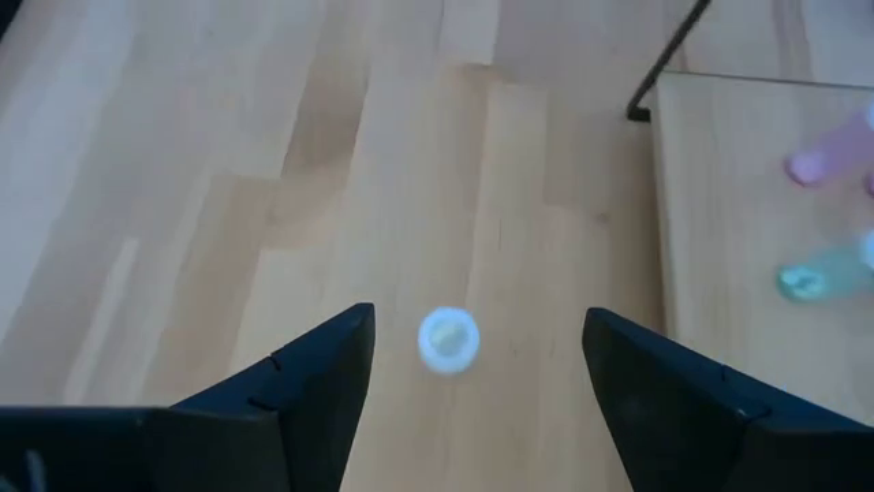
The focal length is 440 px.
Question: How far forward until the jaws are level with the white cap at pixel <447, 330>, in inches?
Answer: 4.0 in.

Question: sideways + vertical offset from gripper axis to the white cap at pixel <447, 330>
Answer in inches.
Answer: Left by 0.3 in and down by 2.3 in.

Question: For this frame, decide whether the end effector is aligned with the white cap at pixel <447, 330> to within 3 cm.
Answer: No

